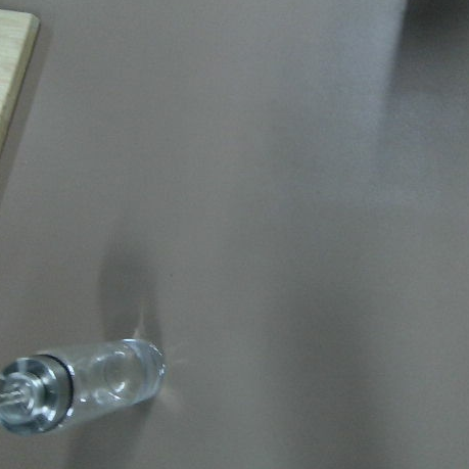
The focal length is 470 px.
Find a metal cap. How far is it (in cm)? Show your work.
Pixel: (40, 378)
Edges: (33, 356), (33, 433)
Size in pixels = 433 - 356 = 77 px
Actual size ≈ 5.1 cm
Distance = focal length · actual size / size in pixels = 470 · 5.1 / 77 = 31.1 cm
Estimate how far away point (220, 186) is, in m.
0.50
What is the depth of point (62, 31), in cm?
55.5
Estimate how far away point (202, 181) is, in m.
0.50
